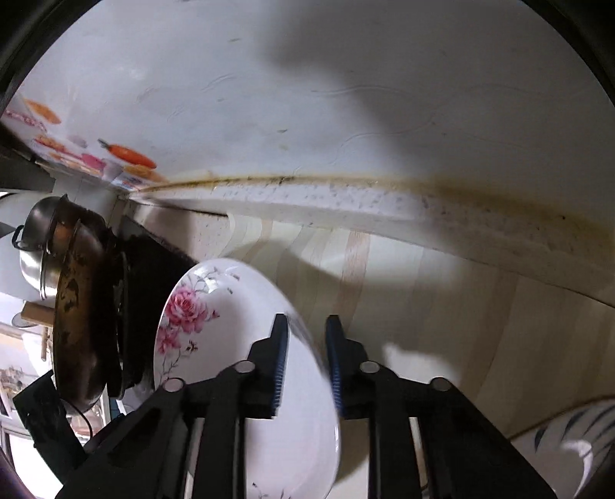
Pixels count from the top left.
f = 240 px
What's the distance between point (148, 303) and point (222, 263) (inches)?
About 7.2 in.
Judge whether point (309, 113) lies more than 4 in away from the camera.
no
Determine whether point (312, 321) is positioned at a distance of less than 3.5 in from the camera.
no
Between point (236, 321) and point (300, 113), which is at greater depth?
Point (236, 321) is the more distant one.
Which is the closer of the two, point (222, 263) or point (148, 303)?
Pretty sure it's point (222, 263).
How much distance lies between point (312, 321) and point (236, 321), point to point (inches)?
Around 2.3 in, point to point.
What's the spatial distance between point (182, 364) and point (300, 113) (inches)?
roughly 8.1 in
